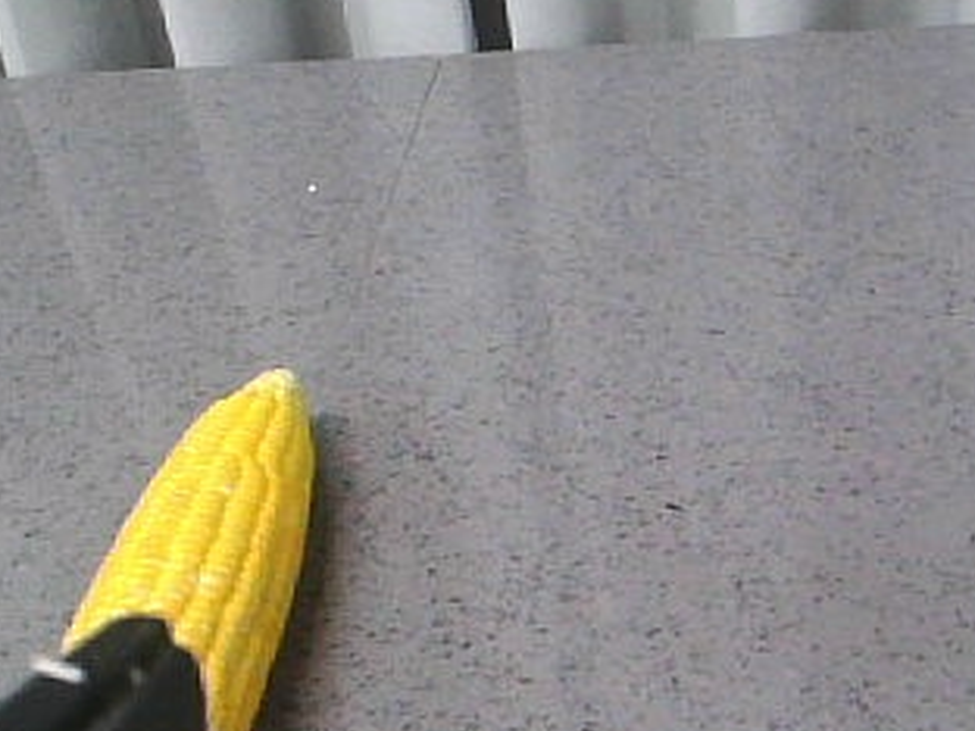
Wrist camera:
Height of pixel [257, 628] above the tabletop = 1.2 inches
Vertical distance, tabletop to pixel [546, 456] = 0.0 inches
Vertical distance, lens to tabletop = 11.9 inches
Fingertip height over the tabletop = 8.4 inches
